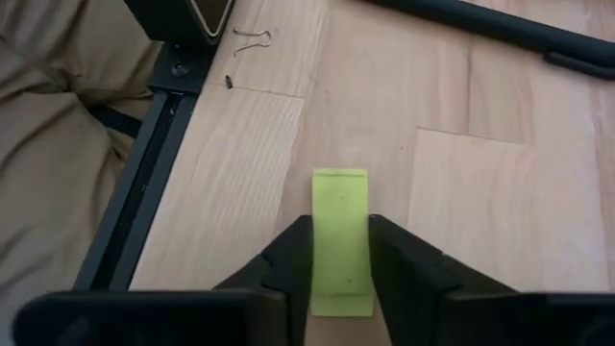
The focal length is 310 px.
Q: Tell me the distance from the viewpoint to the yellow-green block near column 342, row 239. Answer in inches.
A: 4.0 in
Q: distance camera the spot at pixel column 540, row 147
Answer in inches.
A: 4.6 in
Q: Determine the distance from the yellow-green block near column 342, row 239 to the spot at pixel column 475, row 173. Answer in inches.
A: 2.2 in
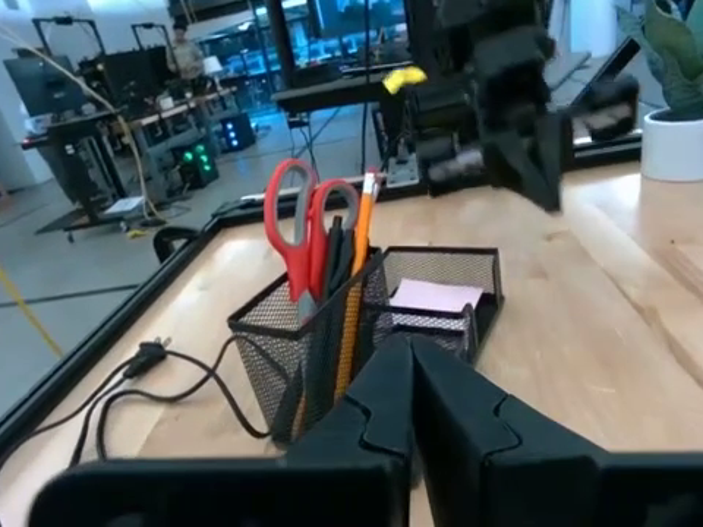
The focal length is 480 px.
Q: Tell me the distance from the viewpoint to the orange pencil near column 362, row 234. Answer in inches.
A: 12.2 in
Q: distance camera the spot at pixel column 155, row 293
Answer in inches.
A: 22.6 in
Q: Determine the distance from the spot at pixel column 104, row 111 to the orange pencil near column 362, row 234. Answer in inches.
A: 159.9 in
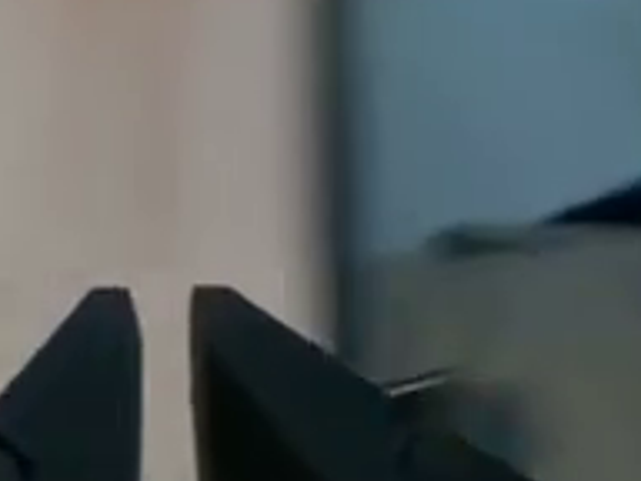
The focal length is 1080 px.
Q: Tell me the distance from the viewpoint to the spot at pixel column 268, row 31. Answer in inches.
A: 13.6 in
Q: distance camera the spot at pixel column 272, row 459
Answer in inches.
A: 3.1 in
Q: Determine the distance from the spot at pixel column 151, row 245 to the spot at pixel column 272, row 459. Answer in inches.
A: 8.5 in
